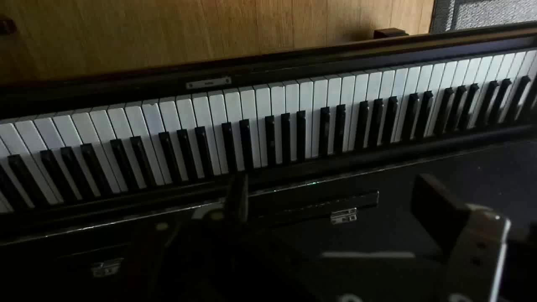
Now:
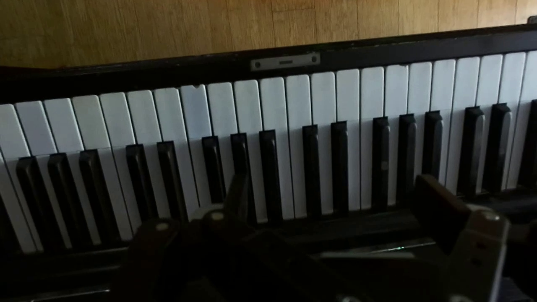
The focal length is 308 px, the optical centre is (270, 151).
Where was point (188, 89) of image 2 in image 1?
[146, 106]
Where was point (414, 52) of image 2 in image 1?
[291, 74]
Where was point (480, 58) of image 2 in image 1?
[328, 80]
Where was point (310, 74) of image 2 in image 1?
[224, 92]
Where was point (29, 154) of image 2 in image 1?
[46, 148]
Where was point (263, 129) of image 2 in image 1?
[197, 126]
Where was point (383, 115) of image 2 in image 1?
[271, 114]
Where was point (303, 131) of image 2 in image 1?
[222, 126]
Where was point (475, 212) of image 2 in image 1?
on the gripper
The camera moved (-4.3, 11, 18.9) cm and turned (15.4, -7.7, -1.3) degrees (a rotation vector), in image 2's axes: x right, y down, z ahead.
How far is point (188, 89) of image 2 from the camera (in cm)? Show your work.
Match in image 1: (146, 106)
Lens distortion: small
Without the rotation = (146, 106) rotated by (-15.4, 7.7, 1.3) degrees = (193, 187)
Parallax in y = 187 - 89 = 98 px
Pixels from centre = 187 - 151 = 36 px
Depth = (focal length * move down - pixels from centre * move ahead) / parallax = (308 * 11 - 36 * 18.9) / 98 = (3388 - 680.4) / 98 = 2707.6 / 98 = 27.6 cm
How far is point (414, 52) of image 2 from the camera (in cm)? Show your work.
Match in image 1: (291, 74)
Lens distortion: small
Without the rotation = (291, 74) rotated by (-15.4, 7.7, 1.3) degrees = (333, 159)
Parallax in y = 159 - 52 = 107 px
Pixels from centre = 159 - 151 = 8 px
Depth = (focal length * move down - pixels from centre * move ahead) / parallax = (308 * 11 - 8 * 18.9) / 107 = (3388 - 151.2) / 107 = 3236.8 / 107 = 30.3 cm
